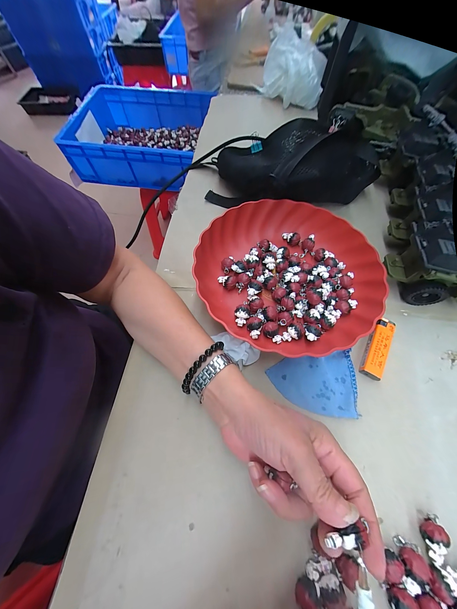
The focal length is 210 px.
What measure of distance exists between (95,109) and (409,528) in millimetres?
1281

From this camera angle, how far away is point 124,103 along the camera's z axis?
2.658ft

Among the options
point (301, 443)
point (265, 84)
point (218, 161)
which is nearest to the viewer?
point (301, 443)

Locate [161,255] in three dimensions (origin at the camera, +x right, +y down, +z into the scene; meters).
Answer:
(-0.110, -0.080, 0.347)

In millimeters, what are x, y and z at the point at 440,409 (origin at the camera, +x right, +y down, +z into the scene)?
(250, 125, 251)

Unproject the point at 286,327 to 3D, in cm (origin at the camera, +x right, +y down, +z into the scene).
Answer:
(7.5, 3.0, 27.6)

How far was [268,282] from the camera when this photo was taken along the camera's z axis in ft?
0.974

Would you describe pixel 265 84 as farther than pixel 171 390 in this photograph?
Yes

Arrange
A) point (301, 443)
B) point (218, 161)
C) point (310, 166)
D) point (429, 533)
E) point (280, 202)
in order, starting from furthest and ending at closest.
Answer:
point (218, 161)
point (280, 202)
point (310, 166)
point (429, 533)
point (301, 443)

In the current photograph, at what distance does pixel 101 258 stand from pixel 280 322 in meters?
0.218

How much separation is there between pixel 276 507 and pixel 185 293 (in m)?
0.253

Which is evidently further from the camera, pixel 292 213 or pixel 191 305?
pixel 292 213

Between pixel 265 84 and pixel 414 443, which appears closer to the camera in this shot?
pixel 414 443

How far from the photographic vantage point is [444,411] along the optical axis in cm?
25.1

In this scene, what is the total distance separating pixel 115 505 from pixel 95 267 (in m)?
0.239

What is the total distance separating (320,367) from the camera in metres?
0.258

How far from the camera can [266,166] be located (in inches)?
12.66

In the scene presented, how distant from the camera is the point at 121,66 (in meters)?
1.307

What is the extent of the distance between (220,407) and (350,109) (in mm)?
583

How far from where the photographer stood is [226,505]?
21.0cm

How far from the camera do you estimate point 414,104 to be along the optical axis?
422 mm

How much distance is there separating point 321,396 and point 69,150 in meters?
0.970

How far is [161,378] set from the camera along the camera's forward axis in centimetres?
26.0
